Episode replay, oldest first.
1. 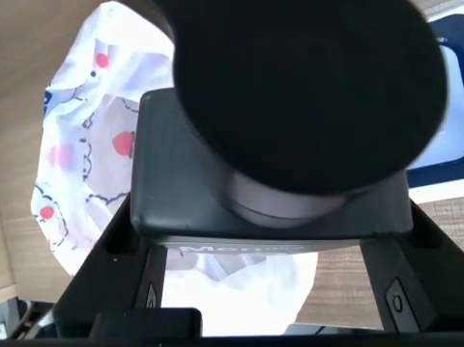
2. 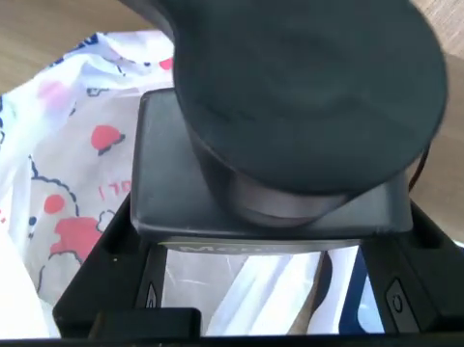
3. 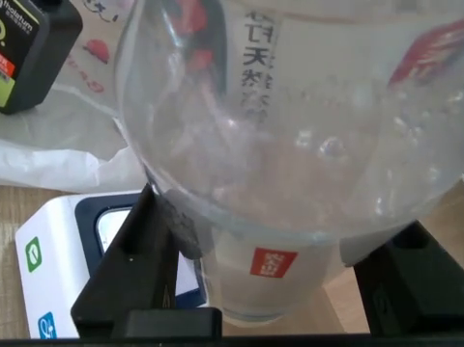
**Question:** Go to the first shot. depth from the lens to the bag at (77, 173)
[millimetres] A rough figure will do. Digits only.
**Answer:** 314

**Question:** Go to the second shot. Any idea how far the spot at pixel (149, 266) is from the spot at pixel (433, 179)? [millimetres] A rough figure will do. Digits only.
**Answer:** 317

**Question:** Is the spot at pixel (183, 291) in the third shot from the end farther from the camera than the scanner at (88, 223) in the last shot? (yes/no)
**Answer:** yes

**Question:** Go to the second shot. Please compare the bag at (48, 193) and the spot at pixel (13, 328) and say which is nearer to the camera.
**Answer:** spot at pixel (13, 328)

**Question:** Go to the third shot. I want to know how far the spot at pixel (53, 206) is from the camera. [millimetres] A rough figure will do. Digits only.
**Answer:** 178

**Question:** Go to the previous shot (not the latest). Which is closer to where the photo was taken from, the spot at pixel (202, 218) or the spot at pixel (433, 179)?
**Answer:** spot at pixel (202, 218)

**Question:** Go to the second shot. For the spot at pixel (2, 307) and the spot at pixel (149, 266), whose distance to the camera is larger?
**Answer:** spot at pixel (2, 307)

